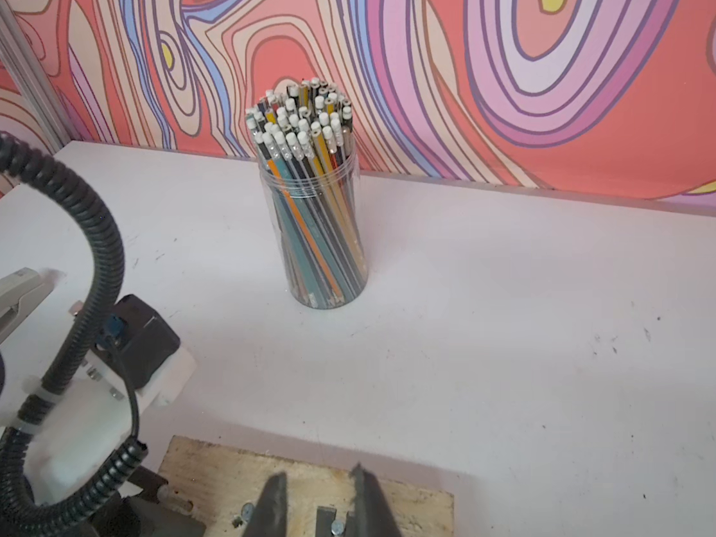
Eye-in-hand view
The surface at (x=165, y=274) is how far from the surface at (x=688, y=301)? (in inches)
Answer: 20.4 inches
Please tell me the depth of the surface at (x=623, y=25) as seen from the camera. (in inches)
Answer: 16.8 inches
Depth order question: does the surface at (x=164, y=94) come after the surface at (x=165, y=274) going away from the camera? Yes or no?
Answer: Yes
What's the distance from my viewpoint to the surface at (x=139, y=523)? (in inches)
Answer: 8.1 inches
Give me the depth of the surface at (x=173, y=273). (in inches)
Answer: 18.8 inches
Estimate the distance from the camera to the surface at (x=582, y=27). (in inches)
Answer: 17.2 inches
distance from camera to the surface at (x=688, y=301)? (in inches)
Answer: 16.1 inches
The surface at (x=164, y=94) from the surface at (x=623, y=25), distance? (in inches)
Answer: 22.8 inches
